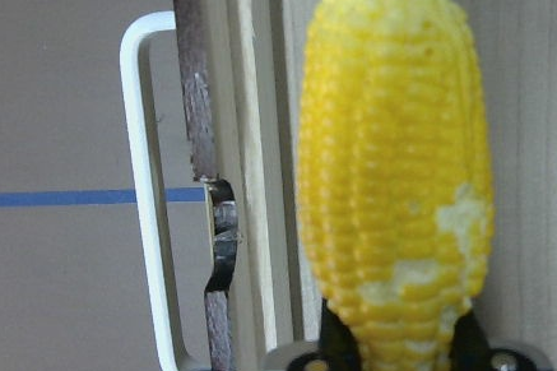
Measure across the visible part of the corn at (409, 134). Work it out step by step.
True size ≈ 3.9 cm
Endpoints: (300, 134), (486, 134)
Size in pixels = 486 - 300 = 186 px
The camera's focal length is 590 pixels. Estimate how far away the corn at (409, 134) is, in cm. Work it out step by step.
Distance from the camera = focal length × true size / size in pixels = 590 × 3.9 / 186 = 12.4 cm
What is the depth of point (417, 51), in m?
0.114
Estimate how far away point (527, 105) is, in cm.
24.4
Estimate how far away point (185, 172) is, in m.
0.397
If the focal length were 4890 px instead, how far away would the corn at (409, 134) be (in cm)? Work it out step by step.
Distance from the camera = focal length × true size / size in pixels = 4890 × 3.9 / 186 = 102.5 cm
